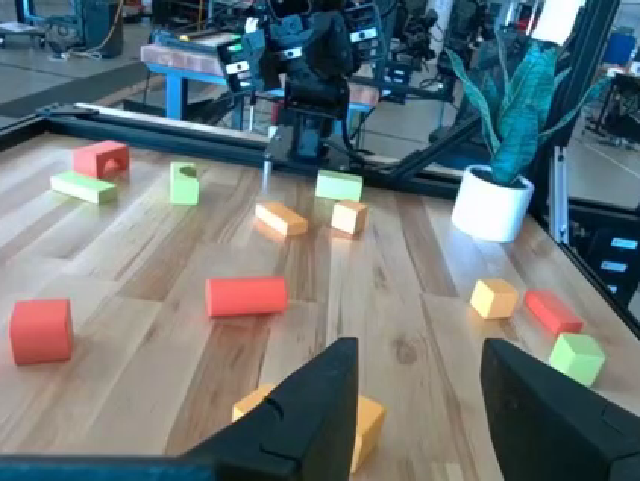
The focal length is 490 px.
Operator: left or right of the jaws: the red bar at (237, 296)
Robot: left
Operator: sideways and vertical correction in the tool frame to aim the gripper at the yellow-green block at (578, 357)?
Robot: 14.7cm to the right, 14.1cm down
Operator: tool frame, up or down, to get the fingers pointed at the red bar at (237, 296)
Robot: down
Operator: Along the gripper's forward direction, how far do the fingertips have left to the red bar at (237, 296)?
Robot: 26.4cm
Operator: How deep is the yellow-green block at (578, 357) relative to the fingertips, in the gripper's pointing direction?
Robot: 25.6cm
